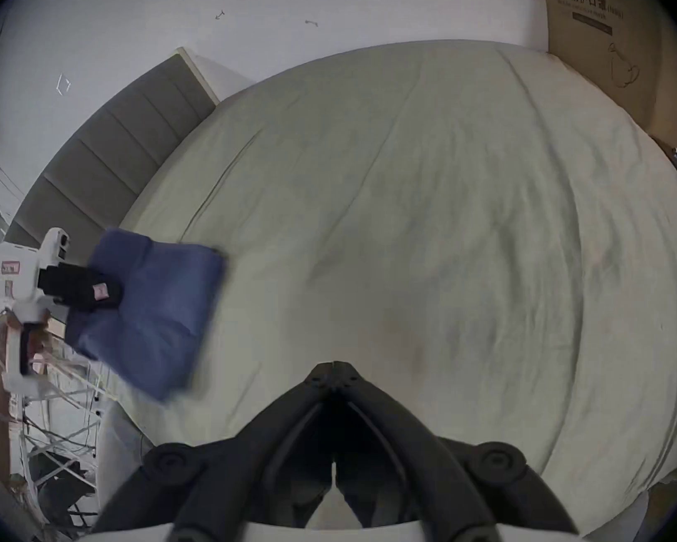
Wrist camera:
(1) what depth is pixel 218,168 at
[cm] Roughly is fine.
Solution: 38
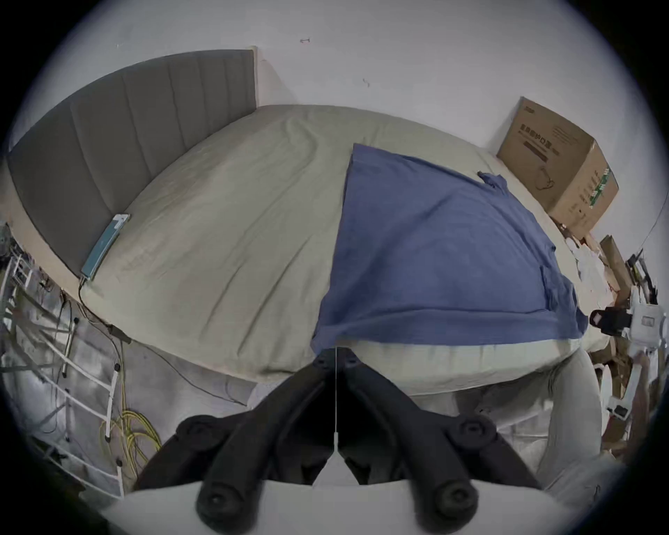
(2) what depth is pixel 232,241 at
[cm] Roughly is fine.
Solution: 25
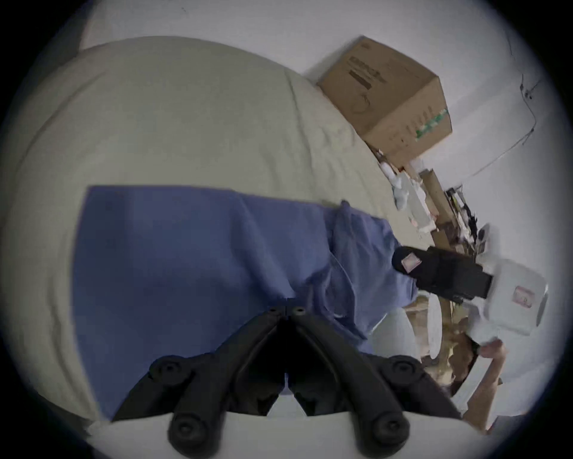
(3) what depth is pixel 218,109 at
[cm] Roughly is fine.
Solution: 20
